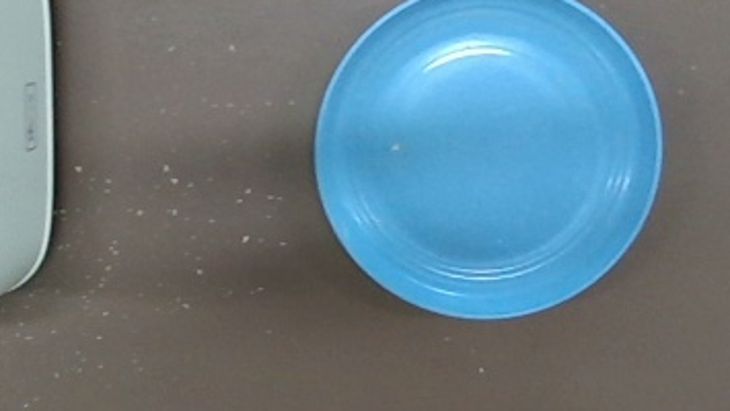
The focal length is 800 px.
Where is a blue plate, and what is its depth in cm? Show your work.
Position in the image: (488, 146)
Endpoints: (315, 148), (661, 148)
Size in pixels = 661 - 315 = 346 px
Actual size ≈ 19.7 cm
Distance = focal length · actual size / size in pixels = 800 · 19.7 / 346 = 45.5 cm
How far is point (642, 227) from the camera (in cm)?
48.5
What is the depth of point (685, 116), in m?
0.475
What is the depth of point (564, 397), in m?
0.505
